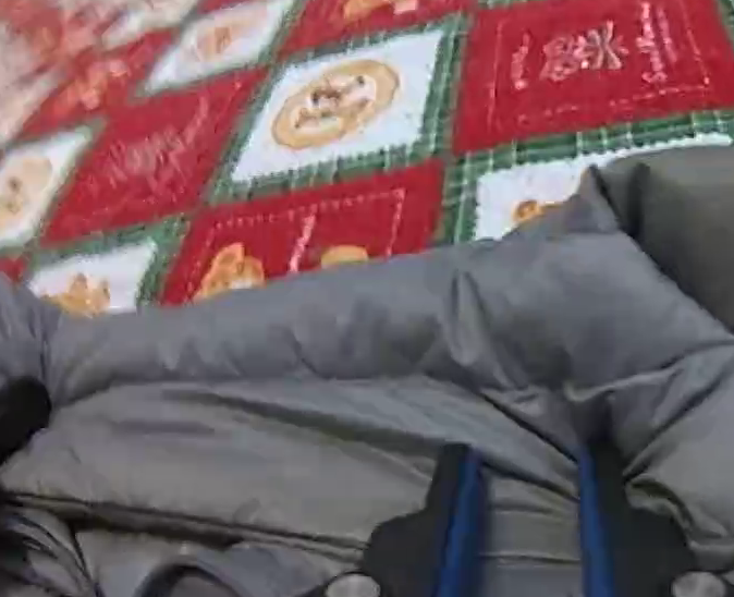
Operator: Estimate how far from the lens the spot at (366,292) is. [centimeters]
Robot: 14.8 cm.
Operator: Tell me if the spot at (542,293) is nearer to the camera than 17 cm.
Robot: Yes.
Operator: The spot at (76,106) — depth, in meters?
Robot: 0.370 m.
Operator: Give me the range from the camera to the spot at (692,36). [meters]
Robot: 0.199 m.
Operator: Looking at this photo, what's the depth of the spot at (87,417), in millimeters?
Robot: 171 mm.
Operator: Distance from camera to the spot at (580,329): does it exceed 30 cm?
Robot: No.
